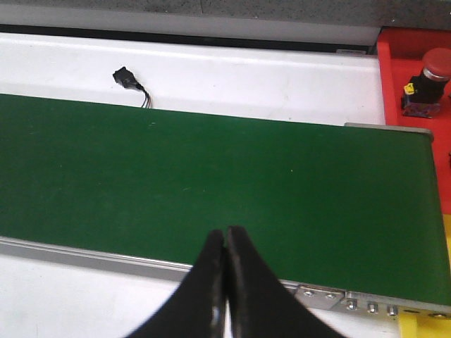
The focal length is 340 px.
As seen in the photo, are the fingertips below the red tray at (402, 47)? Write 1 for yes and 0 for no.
1.
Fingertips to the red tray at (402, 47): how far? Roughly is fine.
43 cm from the fingertips.
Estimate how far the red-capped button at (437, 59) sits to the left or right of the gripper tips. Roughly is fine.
It comes to 21 cm to the right.
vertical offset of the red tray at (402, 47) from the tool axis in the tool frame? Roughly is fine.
The gripper should go 5 cm up.
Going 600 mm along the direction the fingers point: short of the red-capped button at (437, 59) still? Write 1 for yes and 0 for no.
0
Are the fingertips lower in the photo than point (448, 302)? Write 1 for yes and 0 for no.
0.
